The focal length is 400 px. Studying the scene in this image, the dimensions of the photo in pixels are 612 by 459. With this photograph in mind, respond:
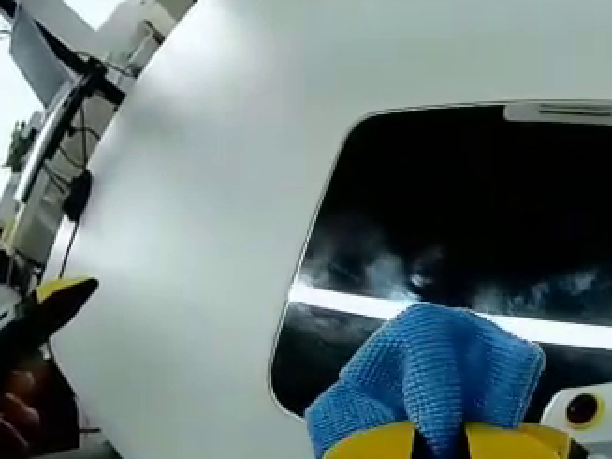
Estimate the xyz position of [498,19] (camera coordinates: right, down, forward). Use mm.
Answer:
(110, -135, 199)

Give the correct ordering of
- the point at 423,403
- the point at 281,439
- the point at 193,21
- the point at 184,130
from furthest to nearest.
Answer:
the point at 193,21
the point at 184,130
the point at 281,439
the point at 423,403

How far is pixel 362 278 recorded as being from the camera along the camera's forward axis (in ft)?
0.558

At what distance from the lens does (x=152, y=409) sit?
0.781ft

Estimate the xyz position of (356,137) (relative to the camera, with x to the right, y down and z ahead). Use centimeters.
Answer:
(2.7, -5.1, 21.3)

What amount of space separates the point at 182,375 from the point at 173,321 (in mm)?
41

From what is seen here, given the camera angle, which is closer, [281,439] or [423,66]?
[281,439]

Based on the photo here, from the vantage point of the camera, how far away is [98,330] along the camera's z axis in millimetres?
338

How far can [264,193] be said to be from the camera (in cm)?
24.9

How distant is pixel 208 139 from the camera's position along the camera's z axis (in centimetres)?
33.8

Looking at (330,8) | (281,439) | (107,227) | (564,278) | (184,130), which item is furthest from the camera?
(107,227)

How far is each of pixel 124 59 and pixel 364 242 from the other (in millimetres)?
5219

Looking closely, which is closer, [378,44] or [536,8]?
[536,8]

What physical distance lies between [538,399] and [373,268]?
0.088m

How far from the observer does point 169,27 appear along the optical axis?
13.985 ft

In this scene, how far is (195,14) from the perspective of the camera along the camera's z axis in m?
0.714

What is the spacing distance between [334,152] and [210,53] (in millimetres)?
343

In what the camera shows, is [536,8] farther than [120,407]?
No

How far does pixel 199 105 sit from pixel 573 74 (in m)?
0.349

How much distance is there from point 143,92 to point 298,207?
53.8 centimetres

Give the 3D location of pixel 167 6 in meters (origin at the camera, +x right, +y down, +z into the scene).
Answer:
(-1.869, -2.627, 4.046)

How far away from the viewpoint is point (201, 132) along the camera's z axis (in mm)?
357

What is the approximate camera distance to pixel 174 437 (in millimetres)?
214
